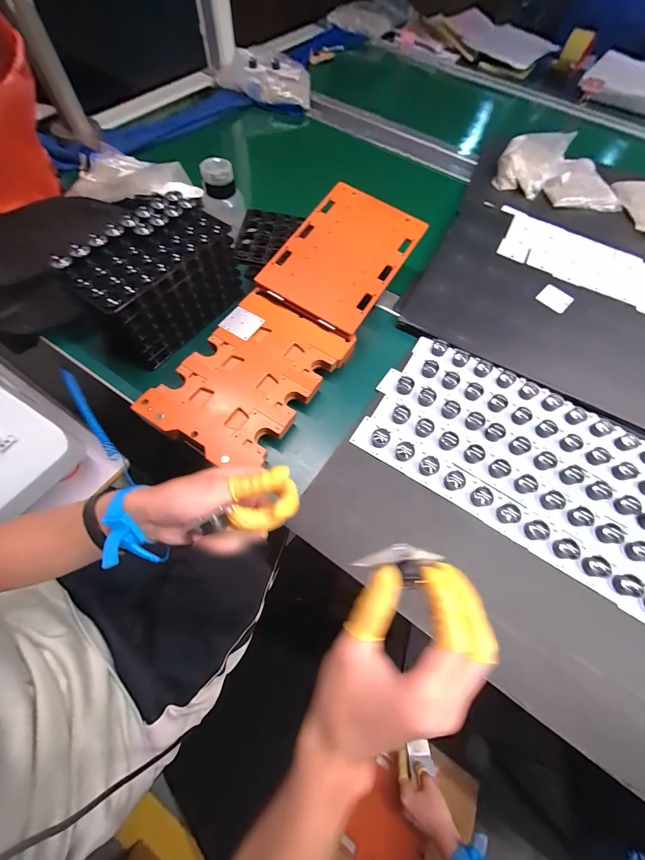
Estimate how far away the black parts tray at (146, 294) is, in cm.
40.5
